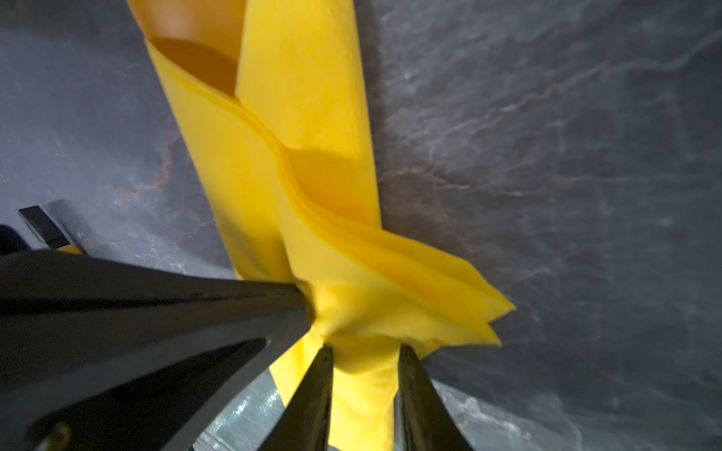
The photo places point (x=385, y=25) at a depth of sixty millimetres.
Point (x=385, y=25) lies at a distance from point (x=374, y=212) of about forty-four millimetres.
Point (x=393, y=221) has a depth from the camera of seventy-eight millimetres.
From the viewpoint of this photo, point (x=298, y=100) is sixty-six millimetres away.
Point (x=314, y=385) lies at roughly seventy-two millimetres from the camera.
The distance between the lens and point (x=208, y=20) is seventy millimetres.
